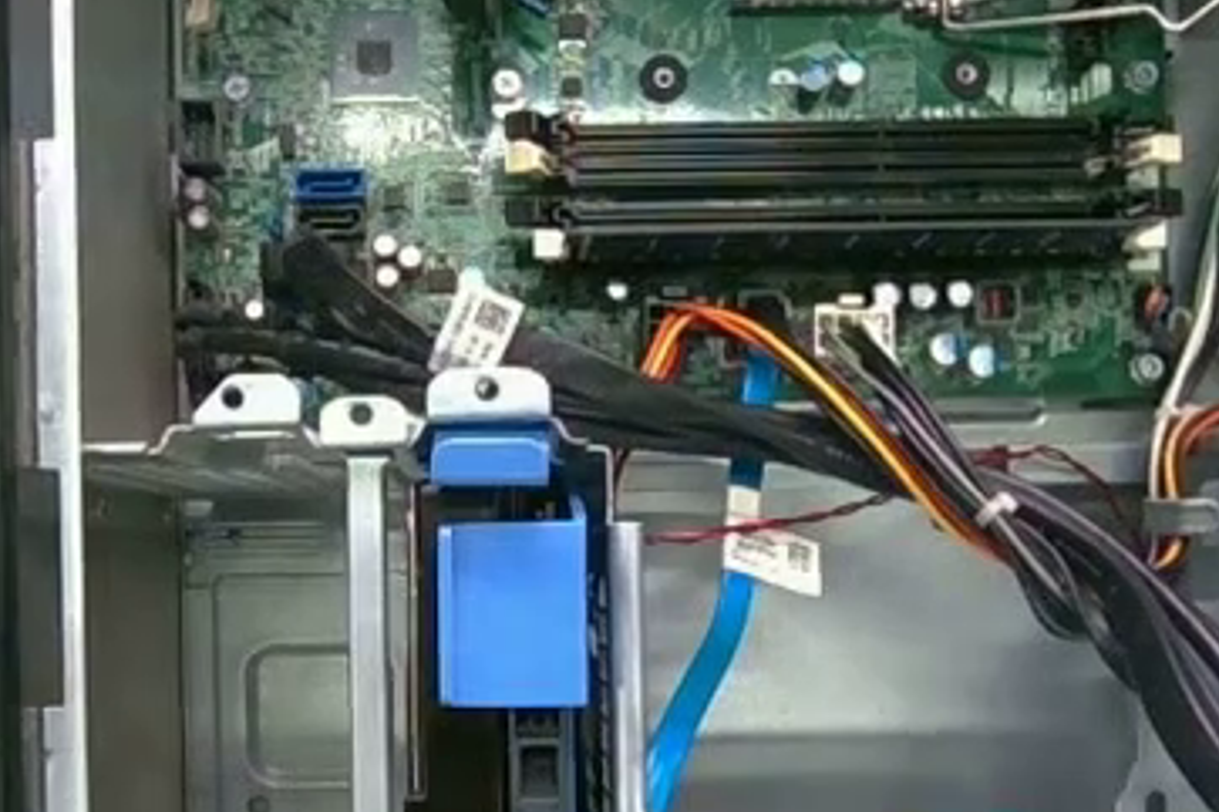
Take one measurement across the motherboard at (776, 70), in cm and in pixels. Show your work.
Physical size: about 24.3 cm
Edge pixels: (183, 70), (1166, 70)
Size in pixels = 1166 - 183 = 983 px
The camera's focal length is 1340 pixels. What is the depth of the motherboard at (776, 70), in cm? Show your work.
Depth = focal length * physical size / size in pixels = 1340 * 24.3 / 983 = 33.1 cm
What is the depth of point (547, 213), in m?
0.317
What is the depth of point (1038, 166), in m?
0.321
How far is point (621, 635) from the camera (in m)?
0.200
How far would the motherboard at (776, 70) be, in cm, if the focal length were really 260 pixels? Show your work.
Depth = focal length * physical size / size in pixels = 260 * 24.3 / 983 = 6.4 cm
